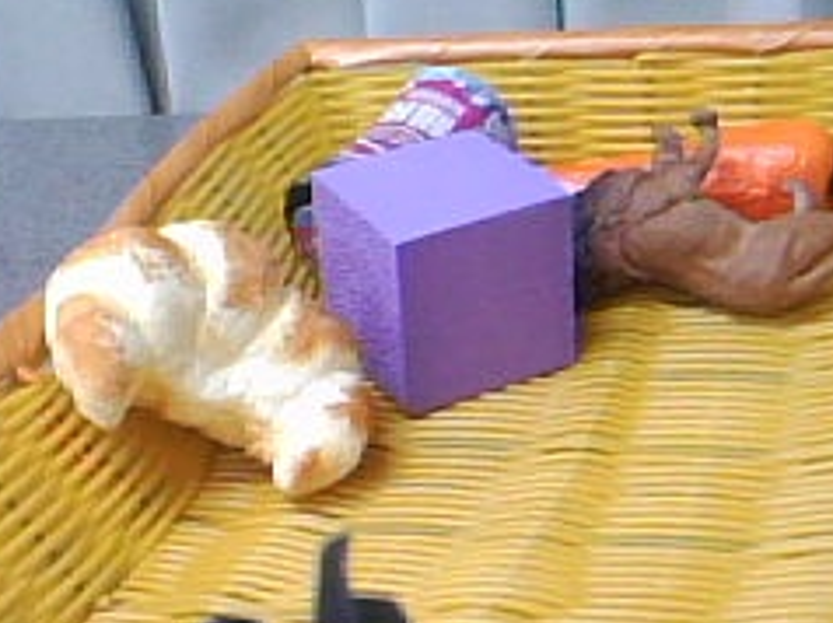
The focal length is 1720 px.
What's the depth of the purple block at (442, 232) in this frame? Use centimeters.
It's 49.0 centimeters away.
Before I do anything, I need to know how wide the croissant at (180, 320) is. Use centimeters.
That'd be about 5.7 centimeters.
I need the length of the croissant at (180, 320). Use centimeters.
It measures roughly 9.6 centimeters.
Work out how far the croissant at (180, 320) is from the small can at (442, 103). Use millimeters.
Somewhere around 160 millimeters.
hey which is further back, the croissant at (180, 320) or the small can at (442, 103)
the small can
